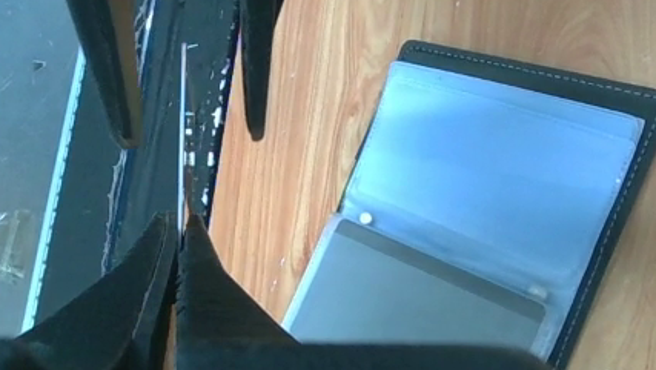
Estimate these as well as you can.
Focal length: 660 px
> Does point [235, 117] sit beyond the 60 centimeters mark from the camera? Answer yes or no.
no
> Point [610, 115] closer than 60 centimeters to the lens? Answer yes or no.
yes
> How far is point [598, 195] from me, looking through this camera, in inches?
Roughly 9.6 inches.
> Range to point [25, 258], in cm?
That's 39.5 centimeters.
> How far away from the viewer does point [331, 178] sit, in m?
0.306 meters, roughly.
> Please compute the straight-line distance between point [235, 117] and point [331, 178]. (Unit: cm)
Straight line: 6.9 centimeters.
